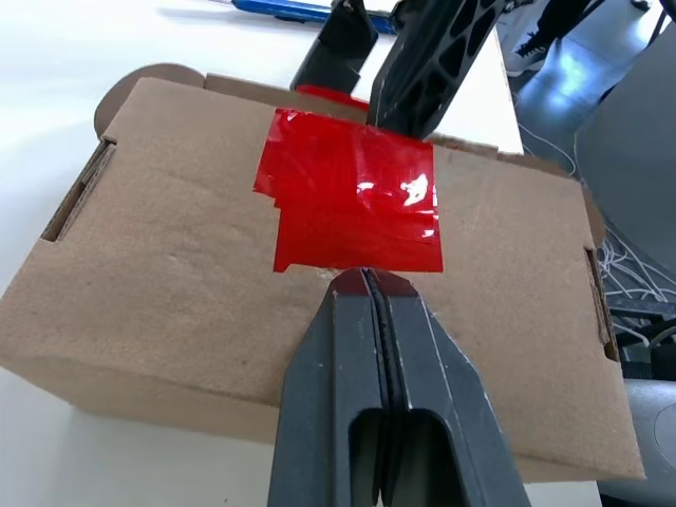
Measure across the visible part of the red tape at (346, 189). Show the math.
Physical size ≈ 5.3 cm
Edges: (255, 190), (434, 189)
Size in the image = √((434 − 255)² + (190 − 189)²) = 179 px
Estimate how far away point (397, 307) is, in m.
0.083
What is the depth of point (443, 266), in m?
0.117
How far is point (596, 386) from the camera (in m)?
0.102
